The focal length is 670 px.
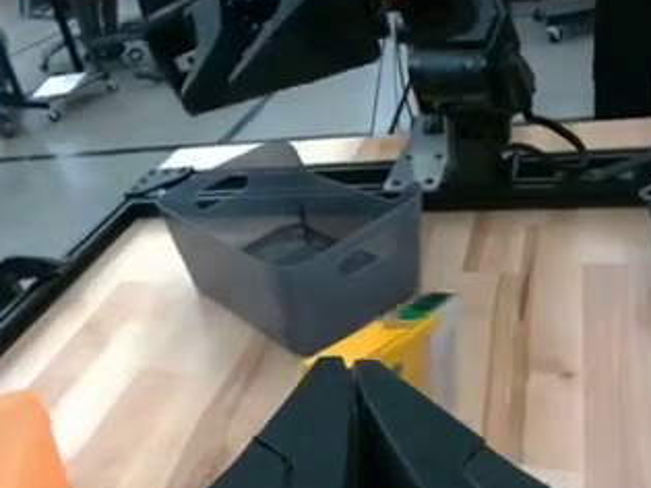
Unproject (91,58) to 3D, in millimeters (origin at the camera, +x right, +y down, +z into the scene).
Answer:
(-1549, -1223, 4381)

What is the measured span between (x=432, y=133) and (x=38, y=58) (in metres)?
4.72

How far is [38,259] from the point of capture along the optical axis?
60.2cm

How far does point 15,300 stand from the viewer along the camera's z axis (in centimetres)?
57.7

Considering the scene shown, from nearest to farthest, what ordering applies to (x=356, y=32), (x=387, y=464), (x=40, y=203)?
(x=387, y=464) → (x=356, y=32) → (x=40, y=203)

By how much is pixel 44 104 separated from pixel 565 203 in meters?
4.07

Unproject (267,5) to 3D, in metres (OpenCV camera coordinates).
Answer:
(-0.031, -0.126, 0.356)

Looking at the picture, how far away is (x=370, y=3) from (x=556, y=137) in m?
0.42

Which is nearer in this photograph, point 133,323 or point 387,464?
point 387,464

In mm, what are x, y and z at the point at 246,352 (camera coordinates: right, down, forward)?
(-58, 80, 488)

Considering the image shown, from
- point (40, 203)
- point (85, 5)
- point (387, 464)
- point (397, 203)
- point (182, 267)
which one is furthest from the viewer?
point (85, 5)

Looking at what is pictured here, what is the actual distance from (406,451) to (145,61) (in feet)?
15.24

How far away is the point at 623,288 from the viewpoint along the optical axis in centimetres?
47.6

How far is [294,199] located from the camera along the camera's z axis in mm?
624

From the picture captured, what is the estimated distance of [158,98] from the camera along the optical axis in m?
4.08

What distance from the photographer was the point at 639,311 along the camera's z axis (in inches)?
17.86

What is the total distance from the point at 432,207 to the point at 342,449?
55.0 cm

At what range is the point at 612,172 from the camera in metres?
0.56

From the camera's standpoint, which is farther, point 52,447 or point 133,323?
point 133,323

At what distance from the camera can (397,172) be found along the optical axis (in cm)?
62.5

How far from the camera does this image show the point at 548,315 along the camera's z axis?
46.5 centimetres

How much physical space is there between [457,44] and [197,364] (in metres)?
0.31

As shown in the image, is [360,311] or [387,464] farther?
[360,311]
